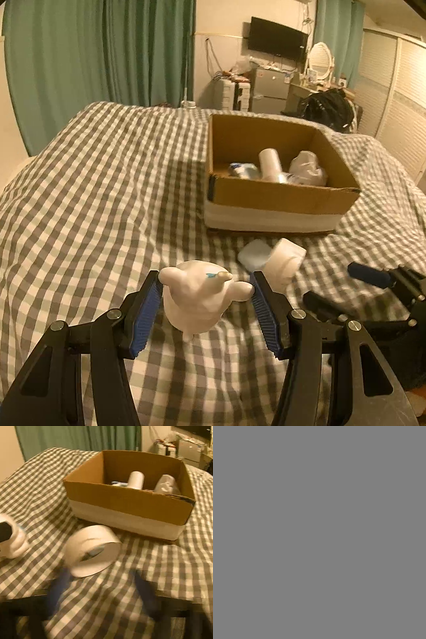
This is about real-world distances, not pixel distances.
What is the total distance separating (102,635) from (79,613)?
4.3 centimetres

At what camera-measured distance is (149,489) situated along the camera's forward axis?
32.9 centimetres

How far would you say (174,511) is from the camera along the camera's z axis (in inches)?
5.92

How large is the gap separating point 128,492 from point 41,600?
15.5cm

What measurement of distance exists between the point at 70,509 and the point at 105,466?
0.536ft

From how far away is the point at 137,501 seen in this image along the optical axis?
0.163 metres

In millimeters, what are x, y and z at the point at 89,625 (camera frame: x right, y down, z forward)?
(-19, 105, 108)

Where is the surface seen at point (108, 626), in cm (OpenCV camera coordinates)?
(0.3, 10.1, 10.3)

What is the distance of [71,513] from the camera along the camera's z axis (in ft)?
0.943

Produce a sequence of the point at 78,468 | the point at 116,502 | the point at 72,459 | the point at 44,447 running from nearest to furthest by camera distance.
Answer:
1. the point at 116,502
2. the point at 78,468
3. the point at 72,459
4. the point at 44,447

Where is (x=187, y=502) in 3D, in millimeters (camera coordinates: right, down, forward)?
(106, -40, 131)

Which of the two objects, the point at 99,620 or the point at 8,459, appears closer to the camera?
the point at 99,620

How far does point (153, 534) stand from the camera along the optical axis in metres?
0.204

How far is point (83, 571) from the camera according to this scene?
0.178 meters

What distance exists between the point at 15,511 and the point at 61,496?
13.1 cm

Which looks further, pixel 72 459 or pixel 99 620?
pixel 72 459

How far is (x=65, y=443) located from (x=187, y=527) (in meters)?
1.532

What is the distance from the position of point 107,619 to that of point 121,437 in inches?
96.78

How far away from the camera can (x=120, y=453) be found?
0.909ft

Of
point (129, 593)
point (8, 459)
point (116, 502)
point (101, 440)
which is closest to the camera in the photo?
point (129, 593)

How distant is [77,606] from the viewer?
135 millimetres

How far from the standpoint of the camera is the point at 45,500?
27.5cm

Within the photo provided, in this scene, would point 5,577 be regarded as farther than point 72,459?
No
